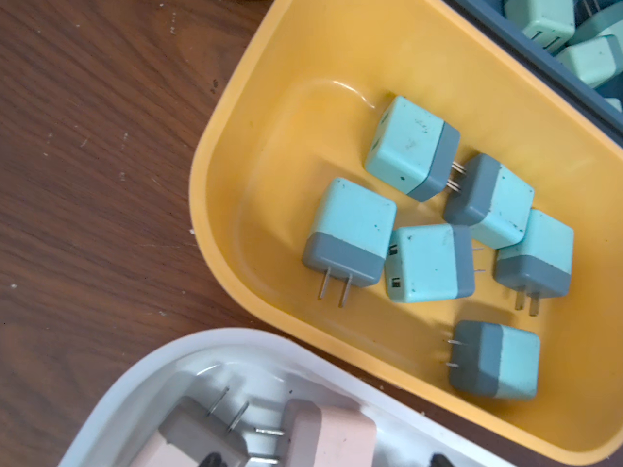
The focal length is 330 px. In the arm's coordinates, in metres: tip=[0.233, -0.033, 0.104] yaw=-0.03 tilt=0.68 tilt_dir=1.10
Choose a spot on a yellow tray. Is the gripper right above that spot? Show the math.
Yellow tray: at (359, 38)
Spot straight below the gripper: (271, 396)
Gap right in the image ≈ 0.041 m
Gap up in the image ≈ 0.186 m
Image right, in the arm's axes = (cos(yaw), sin(yaw)) = (cos(-0.03), sin(-0.03)) = (1.000, -0.030)
Image up, in the arm's axes = (-sin(yaw), cos(yaw)) = (0.030, 1.000)
Move = gap right × image right + gap up × image up = 0.041 × (1.000, -0.030) + 0.186 × (0.030, 1.000) = (0.047, 0.185) m
New position = tip + move = (0.233, -0.033) + (0.047, 0.185) = (0.280, 0.152) m
Length of the move = √(0.047² + 0.185²) = 0.191 m
Lined up (within 0.02 m)? 0.191 ≥ 0.02, so no
